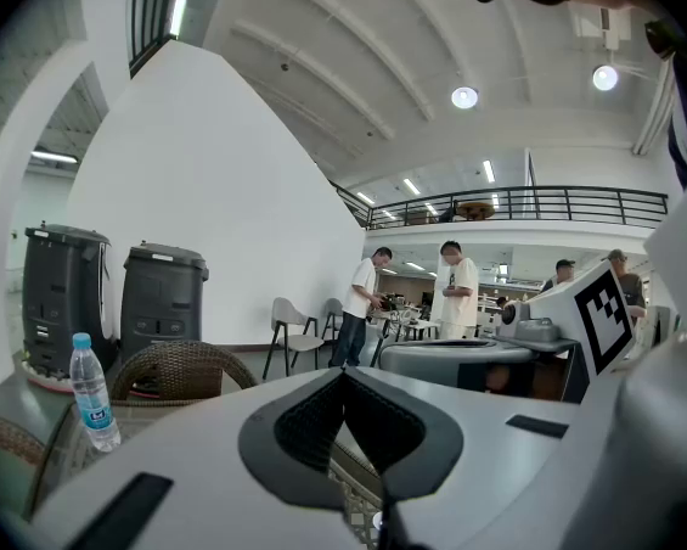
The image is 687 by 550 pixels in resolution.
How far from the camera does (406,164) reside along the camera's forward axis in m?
5.420

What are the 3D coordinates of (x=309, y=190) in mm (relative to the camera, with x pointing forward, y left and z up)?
(2426, 473, 1188)

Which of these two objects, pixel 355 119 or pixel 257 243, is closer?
pixel 257 243

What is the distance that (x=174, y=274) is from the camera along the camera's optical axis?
0.899m

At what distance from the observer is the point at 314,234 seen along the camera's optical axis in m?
2.567

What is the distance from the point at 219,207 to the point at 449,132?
6218mm

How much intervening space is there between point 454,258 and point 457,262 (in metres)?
0.058

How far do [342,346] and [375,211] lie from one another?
5.225 m

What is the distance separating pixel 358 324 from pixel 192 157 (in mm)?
2528

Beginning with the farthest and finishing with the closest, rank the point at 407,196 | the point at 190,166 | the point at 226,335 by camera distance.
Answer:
the point at 407,196 → the point at 226,335 → the point at 190,166

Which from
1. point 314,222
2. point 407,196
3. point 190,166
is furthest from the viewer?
point 407,196

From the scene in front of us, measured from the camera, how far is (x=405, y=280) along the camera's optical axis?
6.845m

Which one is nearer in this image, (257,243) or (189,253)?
(189,253)

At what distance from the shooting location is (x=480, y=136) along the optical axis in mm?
3757

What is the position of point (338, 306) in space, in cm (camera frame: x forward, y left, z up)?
(285.3, 7.6, -48.8)

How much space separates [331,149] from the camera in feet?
19.482

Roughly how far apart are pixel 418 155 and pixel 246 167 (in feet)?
17.903

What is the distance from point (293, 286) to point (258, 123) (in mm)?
2165

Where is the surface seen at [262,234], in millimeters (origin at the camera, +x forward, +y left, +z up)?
(2049, 965, 488)

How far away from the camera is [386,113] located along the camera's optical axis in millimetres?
4451

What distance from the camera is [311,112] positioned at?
4.489m

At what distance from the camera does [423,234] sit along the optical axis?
13.175 ft

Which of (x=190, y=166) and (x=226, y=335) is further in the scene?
(x=226, y=335)
